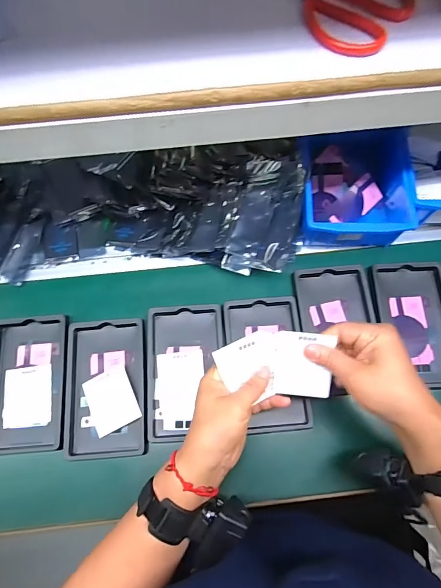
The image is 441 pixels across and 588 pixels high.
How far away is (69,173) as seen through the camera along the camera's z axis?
1.642 feet

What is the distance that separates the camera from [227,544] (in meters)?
0.32

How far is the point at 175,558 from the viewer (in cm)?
33.3

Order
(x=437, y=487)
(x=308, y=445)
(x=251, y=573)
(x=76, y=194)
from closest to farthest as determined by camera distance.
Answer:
(x=251, y=573) → (x=437, y=487) → (x=308, y=445) → (x=76, y=194)

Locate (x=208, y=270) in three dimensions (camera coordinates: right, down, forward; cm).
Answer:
(-1.6, -3.2, 50.2)

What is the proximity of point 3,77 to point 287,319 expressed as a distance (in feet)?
1.25

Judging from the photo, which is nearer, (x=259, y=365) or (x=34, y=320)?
(x=259, y=365)

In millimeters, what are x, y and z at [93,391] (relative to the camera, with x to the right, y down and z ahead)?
(-154, 119, 431)

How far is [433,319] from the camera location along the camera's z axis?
45.6cm

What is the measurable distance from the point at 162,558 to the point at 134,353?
0.702 feet

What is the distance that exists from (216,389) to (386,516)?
1.314 ft

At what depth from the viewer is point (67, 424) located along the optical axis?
410 mm

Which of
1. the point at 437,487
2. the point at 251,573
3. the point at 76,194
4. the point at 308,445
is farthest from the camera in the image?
the point at 76,194

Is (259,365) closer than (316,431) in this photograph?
Yes

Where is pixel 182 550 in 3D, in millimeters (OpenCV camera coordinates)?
(-36, 248, 338)

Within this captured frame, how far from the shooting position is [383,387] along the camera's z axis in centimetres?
30.7

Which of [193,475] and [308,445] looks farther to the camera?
[308,445]

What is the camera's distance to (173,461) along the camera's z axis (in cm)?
32.8

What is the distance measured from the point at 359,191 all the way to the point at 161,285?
0.994ft

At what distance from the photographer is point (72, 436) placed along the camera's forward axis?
0.41 meters

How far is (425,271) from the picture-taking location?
1.537 feet

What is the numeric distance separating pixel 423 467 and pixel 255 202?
1.118 ft
